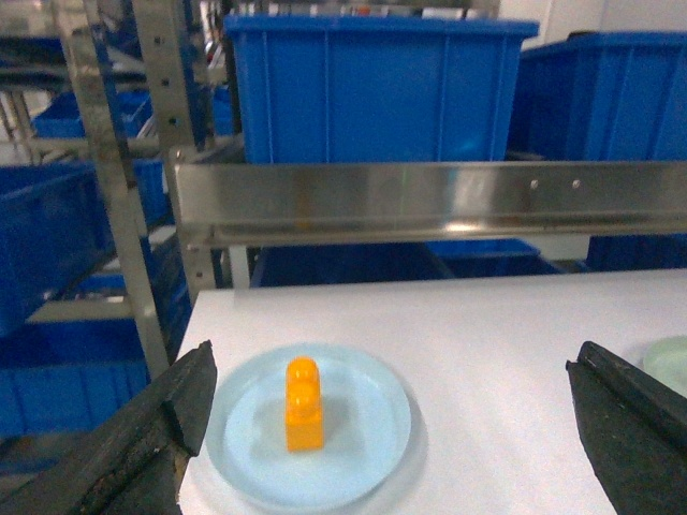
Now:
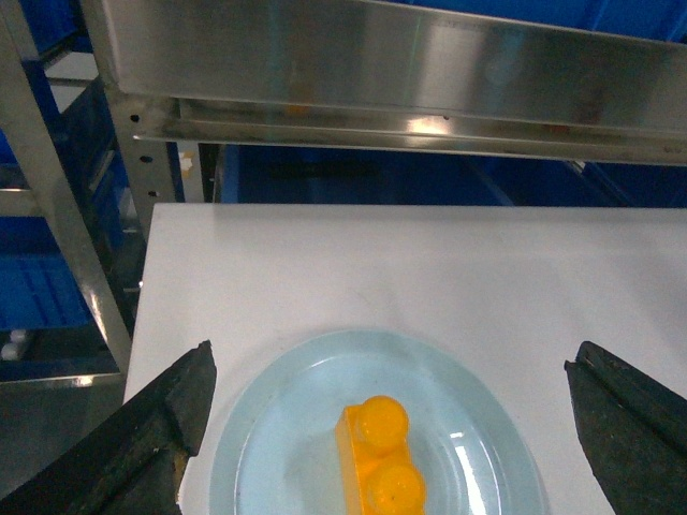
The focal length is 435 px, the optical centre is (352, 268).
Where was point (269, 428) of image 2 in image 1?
[249, 395]
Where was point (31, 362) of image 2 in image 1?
hidden
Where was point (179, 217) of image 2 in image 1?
[214, 297]
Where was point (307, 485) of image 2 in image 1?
[267, 422]
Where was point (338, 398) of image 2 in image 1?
hidden
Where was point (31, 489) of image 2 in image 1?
on the gripper
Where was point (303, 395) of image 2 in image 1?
[272, 379]
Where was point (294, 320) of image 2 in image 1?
[275, 345]
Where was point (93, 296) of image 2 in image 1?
hidden
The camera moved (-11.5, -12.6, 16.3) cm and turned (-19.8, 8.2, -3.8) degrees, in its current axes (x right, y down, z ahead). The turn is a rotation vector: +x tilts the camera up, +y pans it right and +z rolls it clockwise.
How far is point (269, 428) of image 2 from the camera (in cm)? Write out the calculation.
In image 1: (249, 395)
Lens distortion: small
With the camera's turn undone = (249, 395) rotated by (19.8, -8.2, 3.8) degrees = (182, 234)
Shift in y = 234 - 428 = -194 px
Pixels from centre = 234 - 268 = -34 px
Depth = (focal length * move down - pixels from centre * move ahead) / shift = (435 * (-12.6) - (-34) * 16.3) / (-194) = (-5481 - (-554.2)) / (-194) = -4926.8 / (-194) = 25.4 cm
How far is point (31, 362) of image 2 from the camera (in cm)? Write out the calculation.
In image 1: hidden, so can't triangulate
Estimated depth ≈ 79.0 cm
